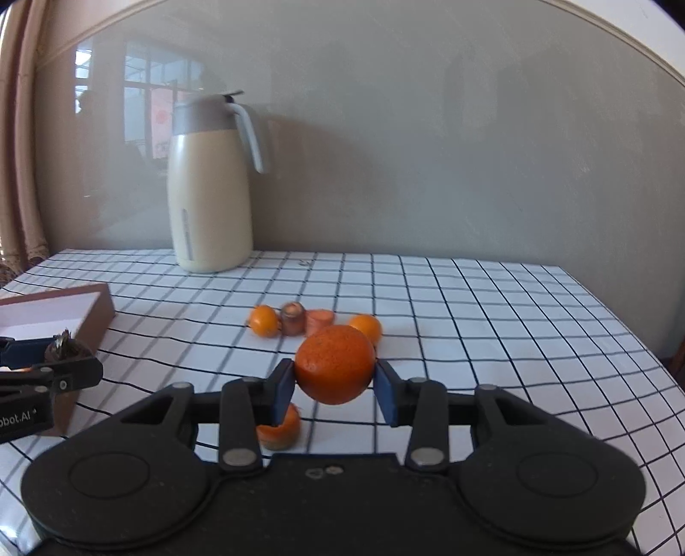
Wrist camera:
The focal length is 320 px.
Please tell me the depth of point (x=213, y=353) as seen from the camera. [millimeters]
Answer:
About 303 mm
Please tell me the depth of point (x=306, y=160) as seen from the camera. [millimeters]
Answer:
About 510 mm
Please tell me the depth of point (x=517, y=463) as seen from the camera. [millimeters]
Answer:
About 50 mm
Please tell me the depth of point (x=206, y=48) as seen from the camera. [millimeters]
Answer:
About 424 mm
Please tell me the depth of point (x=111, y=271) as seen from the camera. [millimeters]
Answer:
About 478 mm
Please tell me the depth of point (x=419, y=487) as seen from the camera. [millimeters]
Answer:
About 49 mm
